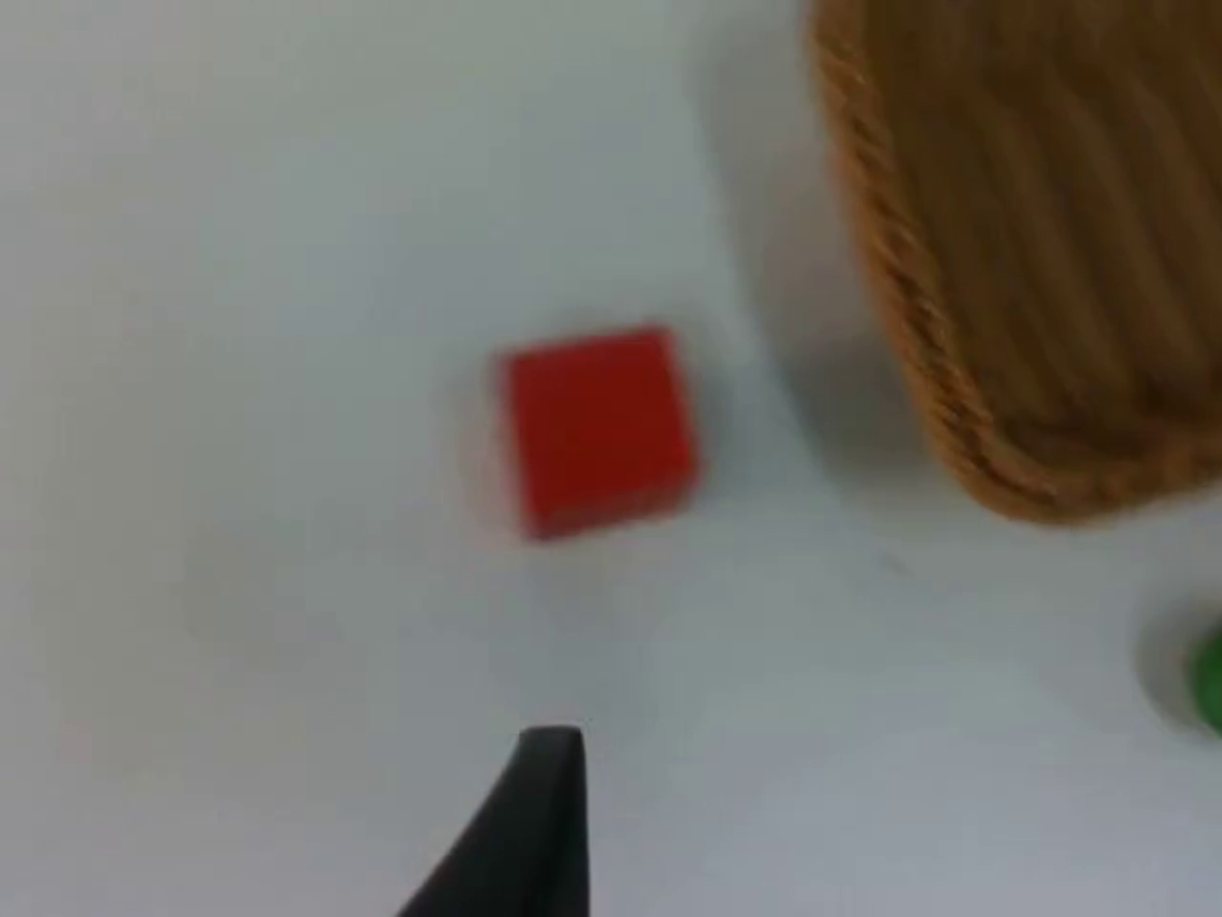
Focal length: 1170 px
**right or left: to end up in the horizontal centre of the frame, which way does the basket @ (1028,144) move?
1: right 2: left**
2

**The basket @ (1028,144) is fixed in place; which horizontal direction should the cube @ (600,425) be shifted to reach it?
1: left 2: right**
2

**Choose down or up: on screen, which way is the basket @ (1028,144) from the cube @ (600,425)?
1: up 2: down**
1

**Would you say the cube @ (600,425) is wider than 7 centimeters?
1: No 2: Yes**
1

